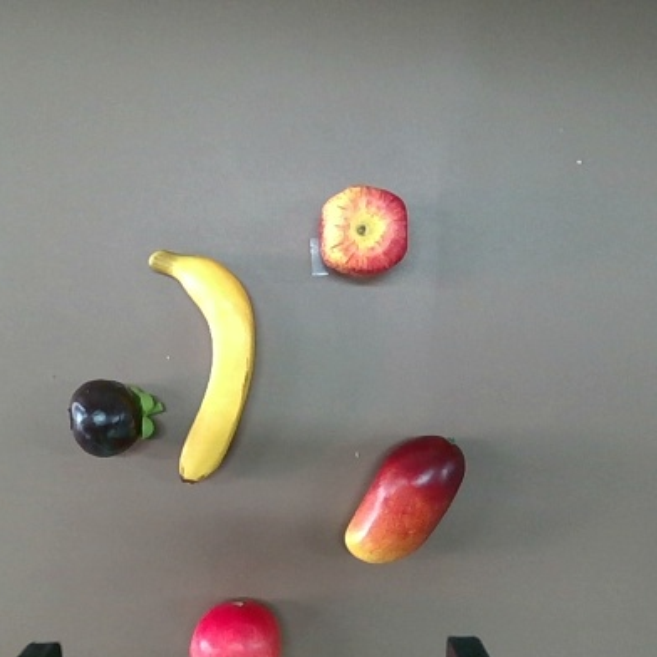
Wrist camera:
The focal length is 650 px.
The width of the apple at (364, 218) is 6 centimeters.
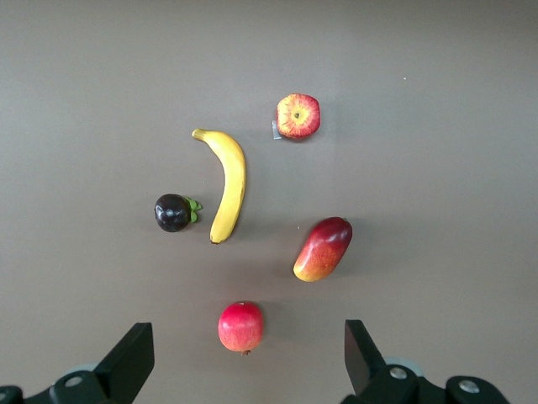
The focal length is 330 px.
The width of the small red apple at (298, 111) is 6 centimeters.
